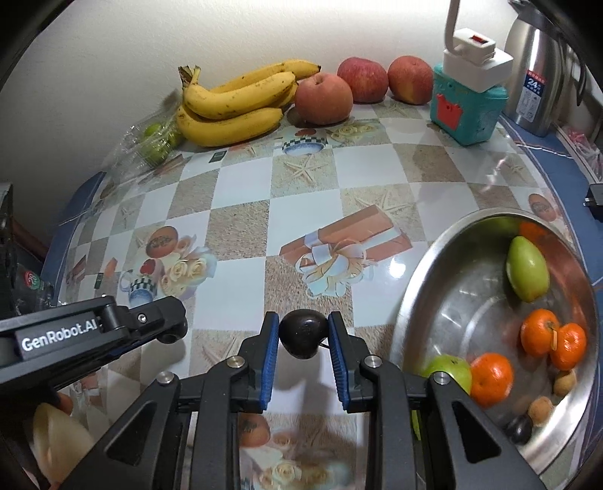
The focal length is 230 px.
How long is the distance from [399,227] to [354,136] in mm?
130

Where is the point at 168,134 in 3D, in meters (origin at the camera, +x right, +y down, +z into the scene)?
(-0.204, -0.194, 0.278)

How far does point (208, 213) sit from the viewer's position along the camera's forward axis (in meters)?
0.226

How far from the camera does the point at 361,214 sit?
188 millimetres

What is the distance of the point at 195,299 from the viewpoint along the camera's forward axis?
0.615 feet

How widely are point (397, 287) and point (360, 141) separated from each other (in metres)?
0.167

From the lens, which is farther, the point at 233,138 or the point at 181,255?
the point at 233,138

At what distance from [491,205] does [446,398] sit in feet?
0.658

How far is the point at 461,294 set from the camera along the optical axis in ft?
0.464

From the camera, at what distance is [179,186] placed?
258 mm

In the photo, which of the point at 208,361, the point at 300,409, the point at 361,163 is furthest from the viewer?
the point at 361,163

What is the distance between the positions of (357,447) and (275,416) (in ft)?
0.202

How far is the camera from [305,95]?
219mm

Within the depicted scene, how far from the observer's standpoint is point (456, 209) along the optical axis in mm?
170

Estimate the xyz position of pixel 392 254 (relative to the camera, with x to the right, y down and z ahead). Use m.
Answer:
(0.071, -0.003, 0.167)

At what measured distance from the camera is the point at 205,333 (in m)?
0.173

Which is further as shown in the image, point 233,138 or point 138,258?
point 233,138

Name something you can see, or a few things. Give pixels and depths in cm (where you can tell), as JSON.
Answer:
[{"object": "similar dark glossy fruit", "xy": [303, 338], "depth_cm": 11.3}, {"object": "green apple", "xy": [450, 371]}, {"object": "green pear-shaped fruit", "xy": [527, 268]}, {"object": "wide stainless steel bowl", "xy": [421, 271], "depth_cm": 12.6}]
